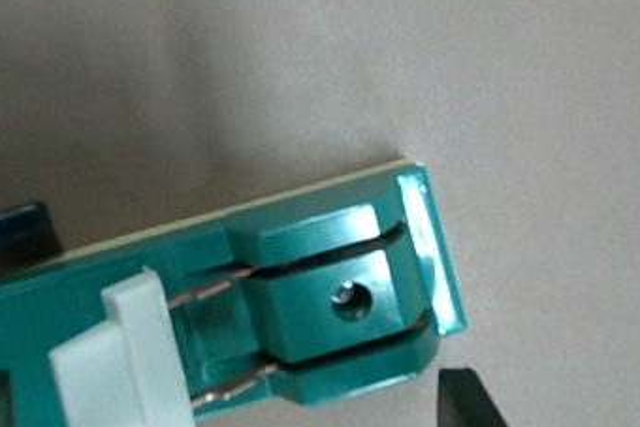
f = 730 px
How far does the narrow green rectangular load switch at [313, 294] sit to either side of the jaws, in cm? Around 2.0 cm right.
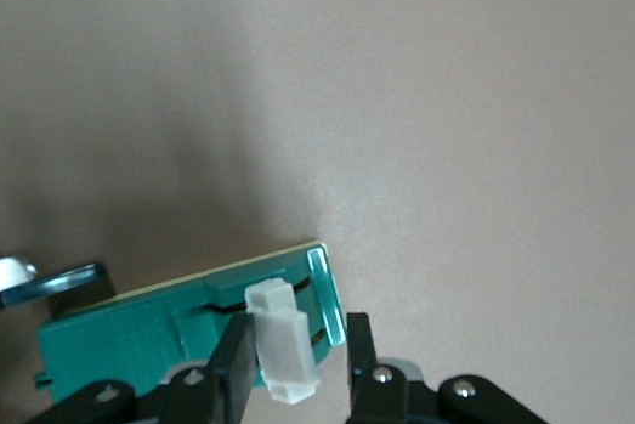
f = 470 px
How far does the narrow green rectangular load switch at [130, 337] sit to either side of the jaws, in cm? Around 6.8 cm left.
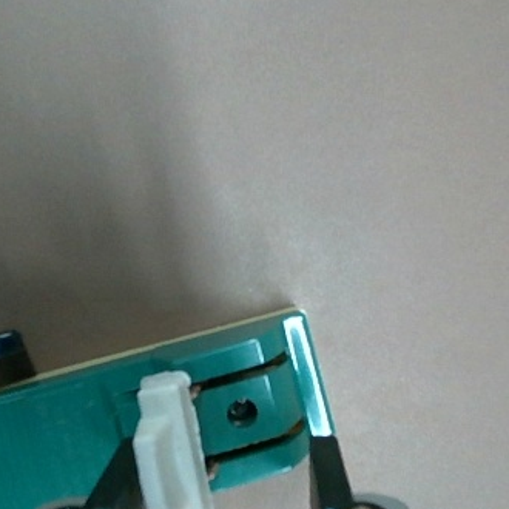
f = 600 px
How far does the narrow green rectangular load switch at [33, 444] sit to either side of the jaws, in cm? Around 6.2 cm left.
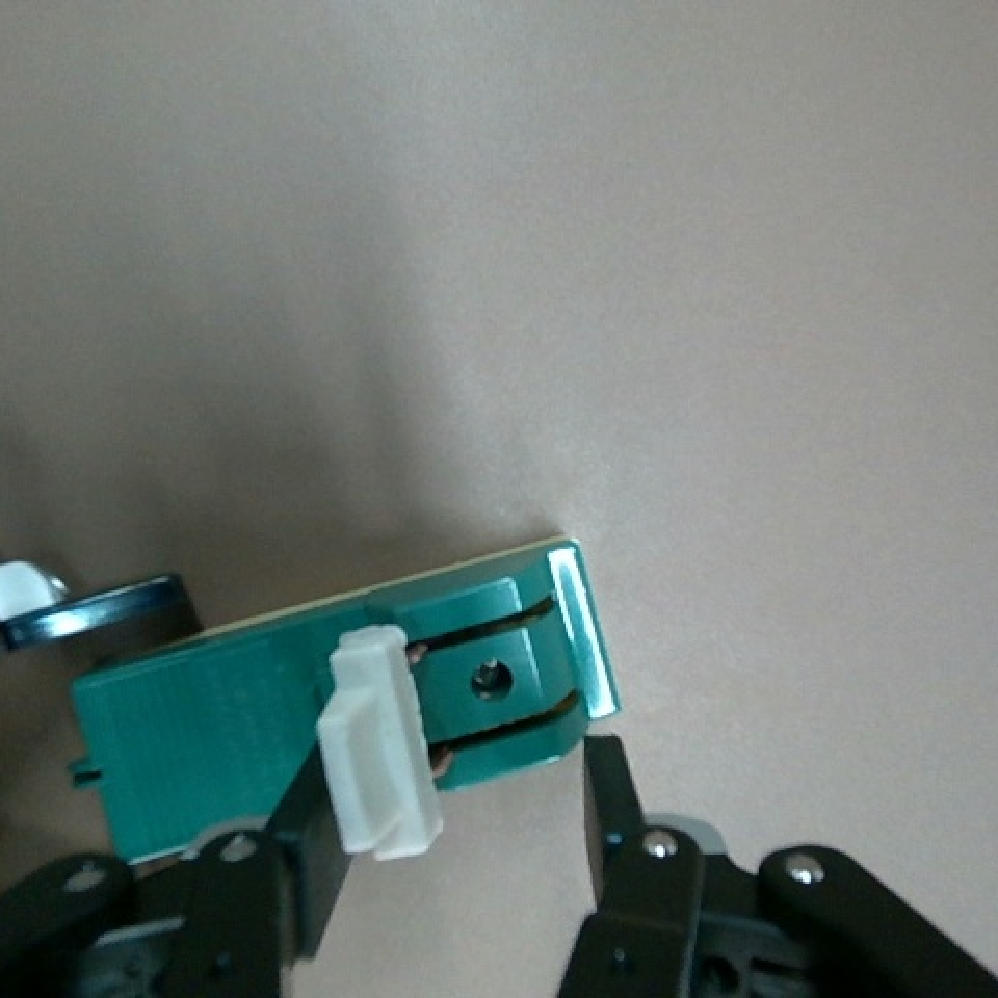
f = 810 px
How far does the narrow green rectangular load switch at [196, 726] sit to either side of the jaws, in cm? Around 6.1 cm left.
